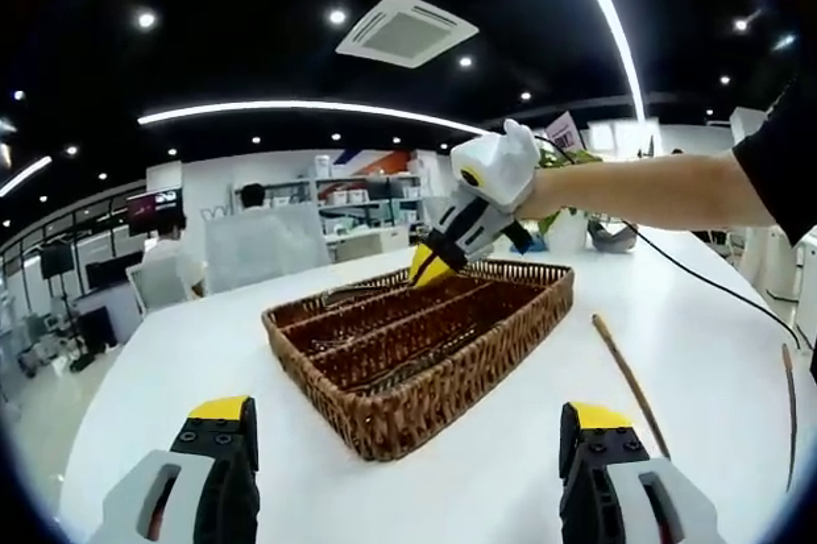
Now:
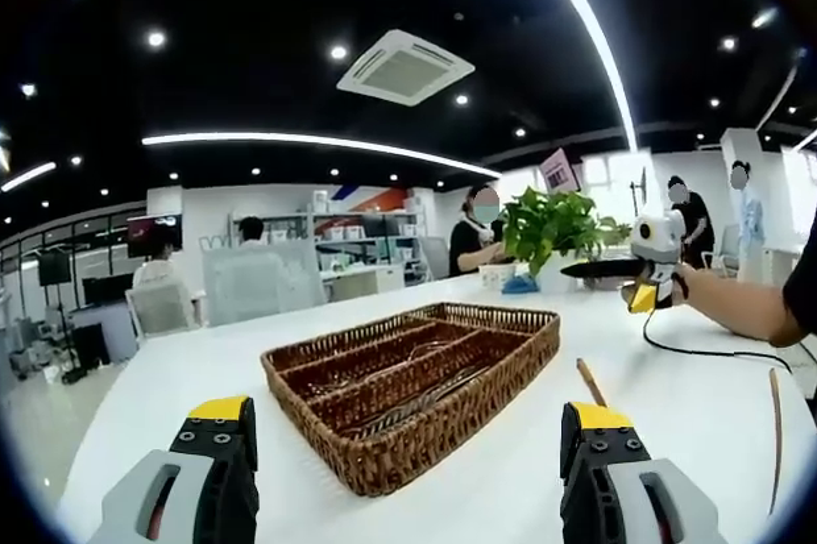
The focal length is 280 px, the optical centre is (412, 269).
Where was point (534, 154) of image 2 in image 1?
[540, 118]
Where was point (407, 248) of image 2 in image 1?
[411, 210]
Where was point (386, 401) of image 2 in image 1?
[396, 355]
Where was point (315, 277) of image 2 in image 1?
[319, 240]
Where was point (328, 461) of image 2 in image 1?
[333, 423]
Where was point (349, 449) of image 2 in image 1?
[357, 407]
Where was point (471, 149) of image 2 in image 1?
[475, 111]
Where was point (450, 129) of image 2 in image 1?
[453, 92]
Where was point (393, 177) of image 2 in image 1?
[396, 140]
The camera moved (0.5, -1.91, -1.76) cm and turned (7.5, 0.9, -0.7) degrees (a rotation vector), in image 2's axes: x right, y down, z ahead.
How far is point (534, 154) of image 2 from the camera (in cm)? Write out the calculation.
Match in image 1: (540, 118)
Lens distortion: too large to triangulate
Estimated depth ≈ 467.1 cm
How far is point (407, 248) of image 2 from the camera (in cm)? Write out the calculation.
Match in image 1: (411, 210)
Lens distortion: small
Without the rotation = (411, 210) rotated by (-7.5, -0.9, 0.7) degrees = (407, 247)
Disparity in y = 247 - 248 = -1 px, too small to triangulate
Estimated depth ≈ 552.1 cm
